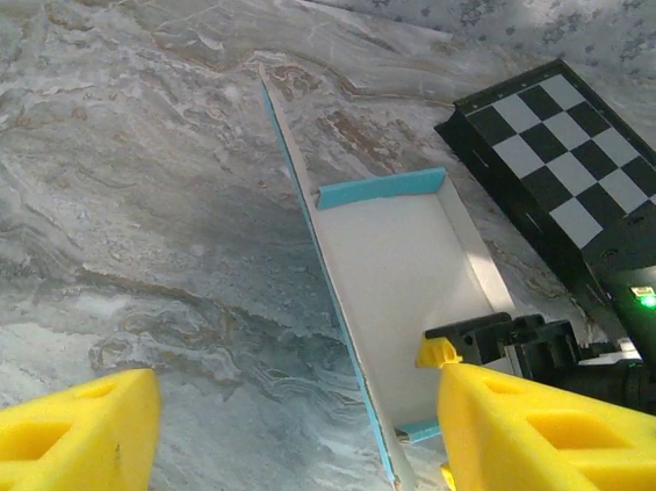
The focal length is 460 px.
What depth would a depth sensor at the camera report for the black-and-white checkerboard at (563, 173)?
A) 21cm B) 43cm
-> B)
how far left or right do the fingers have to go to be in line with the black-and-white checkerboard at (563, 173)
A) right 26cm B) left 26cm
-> A)
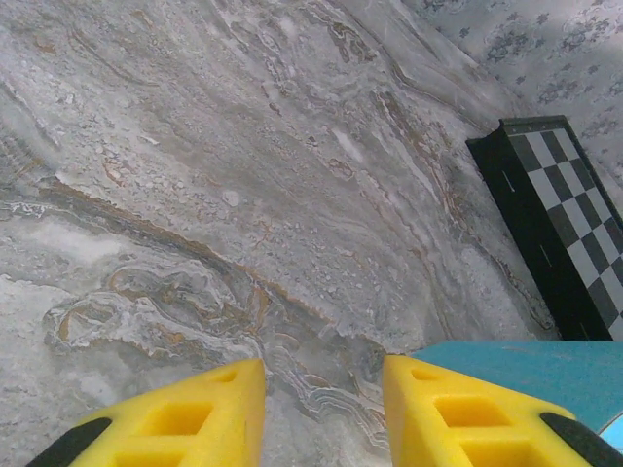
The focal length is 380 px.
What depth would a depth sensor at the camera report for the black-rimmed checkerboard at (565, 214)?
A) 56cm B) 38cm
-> B)
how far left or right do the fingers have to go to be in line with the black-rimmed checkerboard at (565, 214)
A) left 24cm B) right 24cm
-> B)
